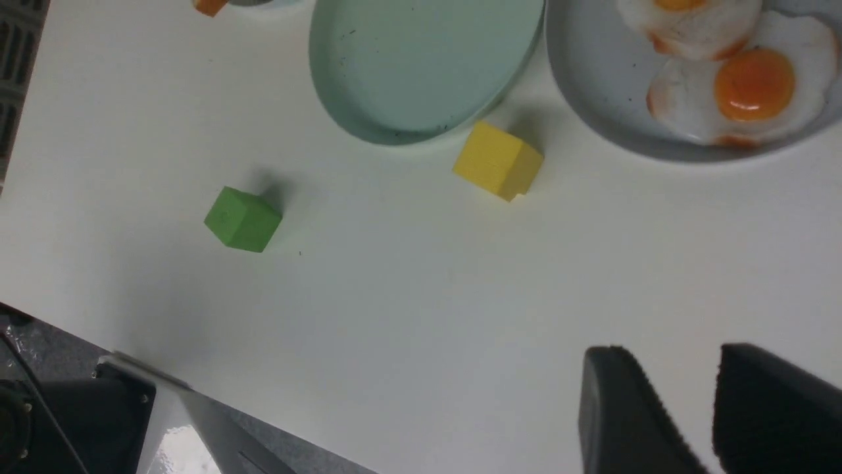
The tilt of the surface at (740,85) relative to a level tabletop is 5 degrees.
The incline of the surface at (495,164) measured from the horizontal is 1 degree.
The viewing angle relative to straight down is 32 degrees.
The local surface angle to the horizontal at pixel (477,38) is 0 degrees.
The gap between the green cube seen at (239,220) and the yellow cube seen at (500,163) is 169 millimeters.
